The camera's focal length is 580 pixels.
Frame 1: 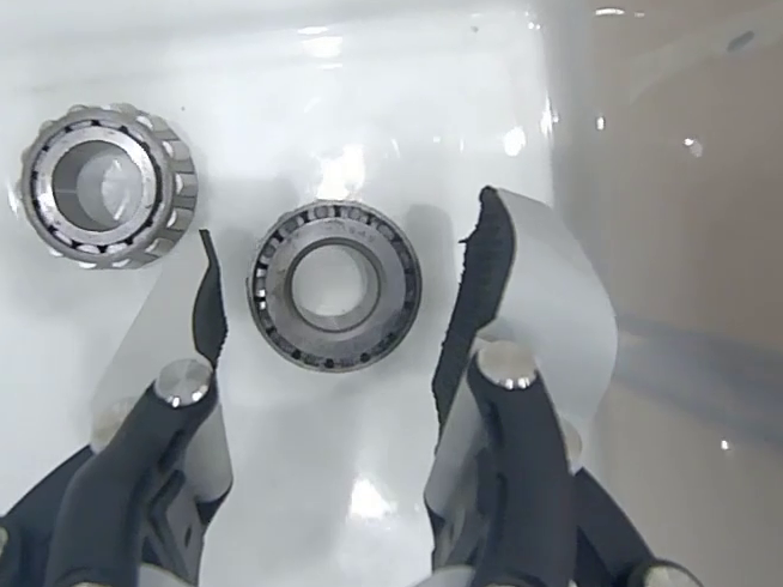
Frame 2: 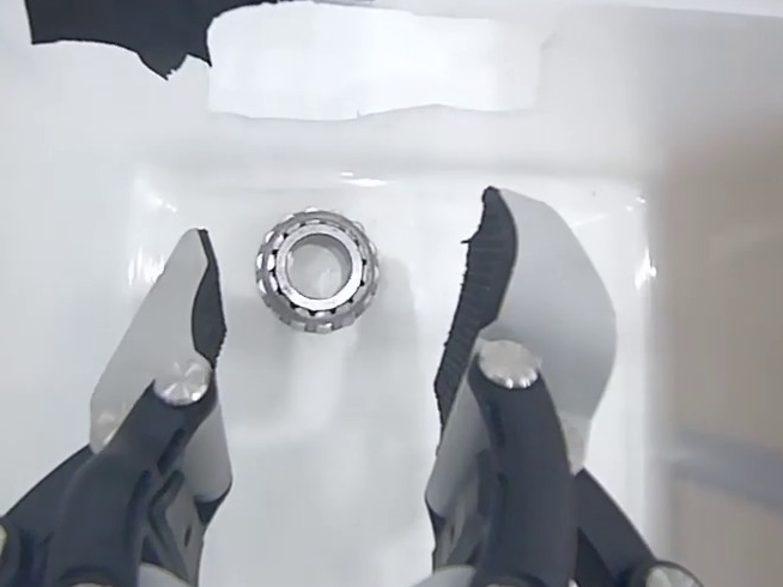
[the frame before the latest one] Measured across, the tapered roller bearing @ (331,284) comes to 3.8cm.
